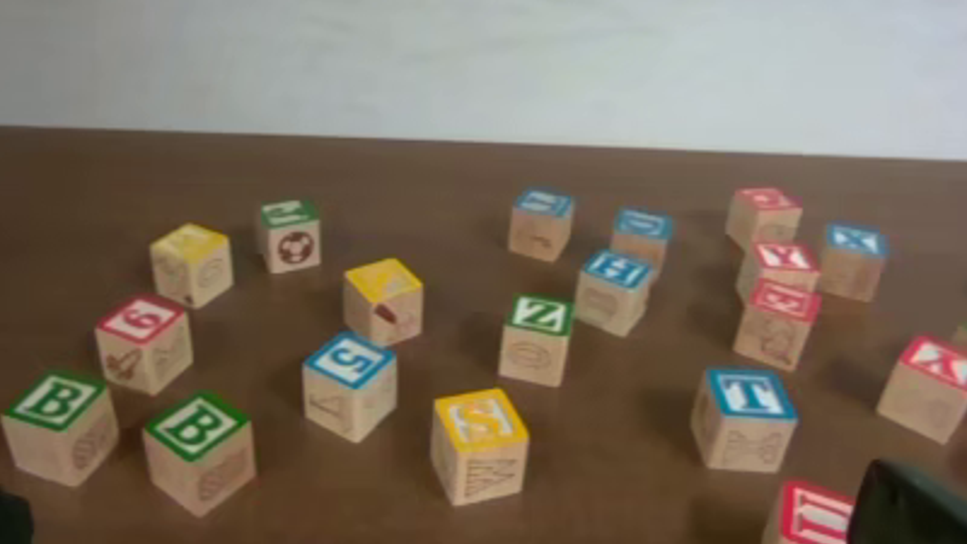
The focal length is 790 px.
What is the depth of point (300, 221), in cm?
44.8
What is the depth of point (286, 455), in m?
0.332
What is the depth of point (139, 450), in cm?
33.1
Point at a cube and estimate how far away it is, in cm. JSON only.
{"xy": [59, 421], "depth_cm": 30.3}
